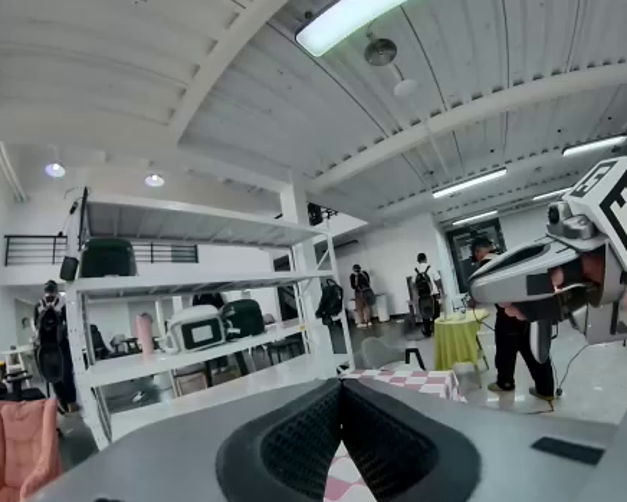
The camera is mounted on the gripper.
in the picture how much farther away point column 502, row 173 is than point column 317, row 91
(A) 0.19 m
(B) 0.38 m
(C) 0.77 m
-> C
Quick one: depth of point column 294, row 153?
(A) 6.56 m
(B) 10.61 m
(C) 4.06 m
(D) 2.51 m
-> D
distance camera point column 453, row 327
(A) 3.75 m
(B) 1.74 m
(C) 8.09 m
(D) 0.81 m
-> B
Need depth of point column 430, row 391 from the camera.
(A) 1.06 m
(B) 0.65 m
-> B
